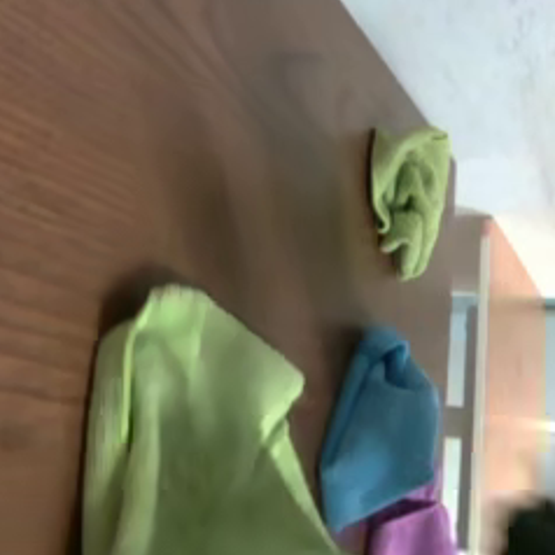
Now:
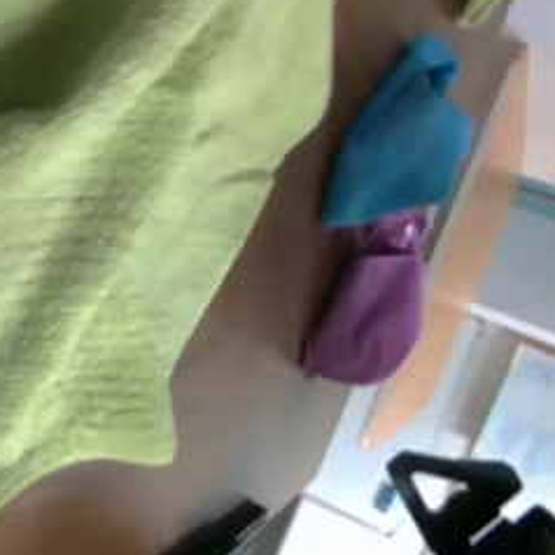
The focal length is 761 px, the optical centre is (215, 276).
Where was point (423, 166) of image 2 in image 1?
[402, 454]
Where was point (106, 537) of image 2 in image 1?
out of view
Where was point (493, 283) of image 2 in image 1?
out of view
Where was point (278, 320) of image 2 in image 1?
out of view
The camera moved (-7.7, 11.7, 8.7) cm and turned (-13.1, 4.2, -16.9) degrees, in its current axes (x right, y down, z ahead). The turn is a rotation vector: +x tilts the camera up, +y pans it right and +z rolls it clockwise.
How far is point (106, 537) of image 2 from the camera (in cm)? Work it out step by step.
Same point in image 1: out of view, so can't triangulate
Depth ≈ 45.5 cm
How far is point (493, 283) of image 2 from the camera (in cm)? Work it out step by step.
Same point in image 1: out of view, so can't triangulate
Depth ≈ 333.6 cm
